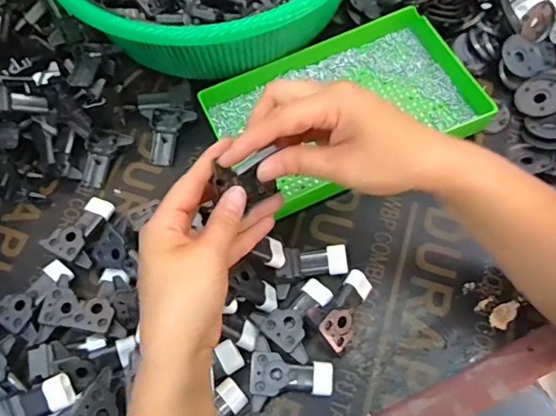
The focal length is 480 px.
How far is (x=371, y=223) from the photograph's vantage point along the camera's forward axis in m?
0.452

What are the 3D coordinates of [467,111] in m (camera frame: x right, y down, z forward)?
(0.185, -0.094, 0.480)

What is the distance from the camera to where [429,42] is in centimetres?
50.1

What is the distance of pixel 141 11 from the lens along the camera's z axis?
426 millimetres

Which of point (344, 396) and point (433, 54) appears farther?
point (433, 54)

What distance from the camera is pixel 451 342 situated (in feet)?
1.335

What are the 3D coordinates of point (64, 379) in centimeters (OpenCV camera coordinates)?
(-16.6, 13.4, 36.8)

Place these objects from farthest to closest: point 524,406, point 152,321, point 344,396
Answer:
point 524,406 → point 344,396 → point 152,321

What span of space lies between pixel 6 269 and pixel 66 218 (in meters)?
0.072

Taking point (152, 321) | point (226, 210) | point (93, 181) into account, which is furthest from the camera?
point (93, 181)

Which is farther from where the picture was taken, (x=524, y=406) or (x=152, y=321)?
(x=524, y=406)

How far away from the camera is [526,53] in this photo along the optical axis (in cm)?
49.7

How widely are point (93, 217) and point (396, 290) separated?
0.287 meters

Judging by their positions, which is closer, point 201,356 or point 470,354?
point 201,356

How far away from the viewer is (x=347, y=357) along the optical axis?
0.404 meters

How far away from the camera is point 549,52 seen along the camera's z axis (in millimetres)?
517

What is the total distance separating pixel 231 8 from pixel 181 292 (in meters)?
0.300

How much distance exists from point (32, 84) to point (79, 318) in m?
0.239

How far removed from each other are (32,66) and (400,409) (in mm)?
459

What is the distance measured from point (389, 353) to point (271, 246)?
13.3 centimetres

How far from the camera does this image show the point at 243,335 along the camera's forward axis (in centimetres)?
39.9

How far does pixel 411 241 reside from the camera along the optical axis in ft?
1.436

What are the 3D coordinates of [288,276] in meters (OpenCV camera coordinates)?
(0.009, 0.060, 0.417)
